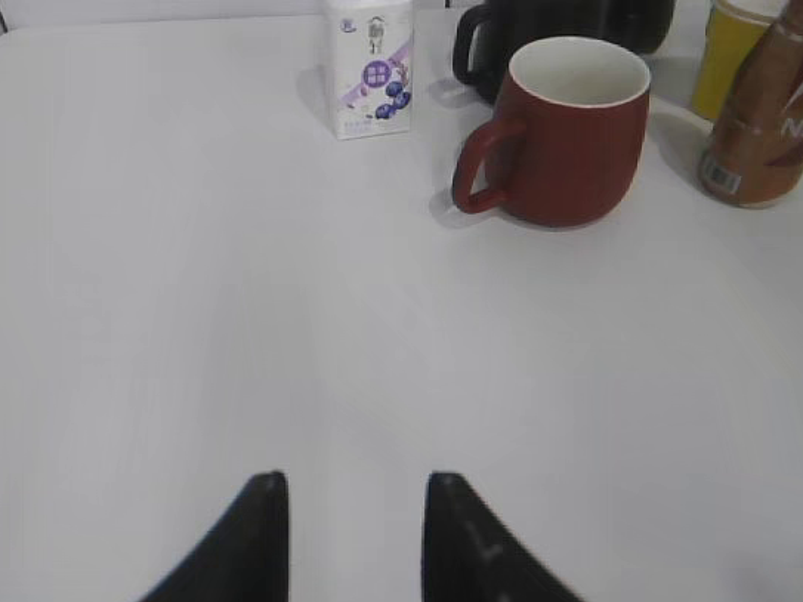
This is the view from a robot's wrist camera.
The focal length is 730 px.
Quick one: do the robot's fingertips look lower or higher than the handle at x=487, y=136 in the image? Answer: The robot's fingertips are lower in the image.
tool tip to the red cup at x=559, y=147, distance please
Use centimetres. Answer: About 33.4 centimetres straight-line.
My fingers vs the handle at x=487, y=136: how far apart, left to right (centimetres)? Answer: Best guess: 7.8 centimetres right.
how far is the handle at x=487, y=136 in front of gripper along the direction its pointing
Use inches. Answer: About 12.6 inches along the axis.
